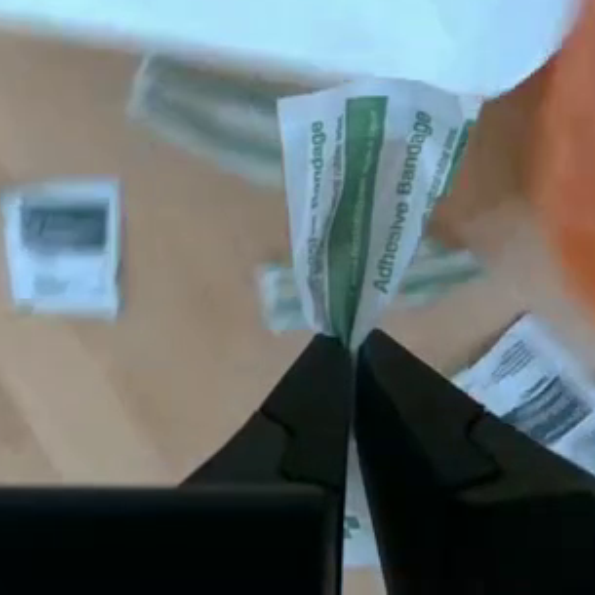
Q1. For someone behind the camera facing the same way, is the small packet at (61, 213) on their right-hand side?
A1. No

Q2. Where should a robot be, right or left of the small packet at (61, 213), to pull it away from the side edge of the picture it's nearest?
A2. Right

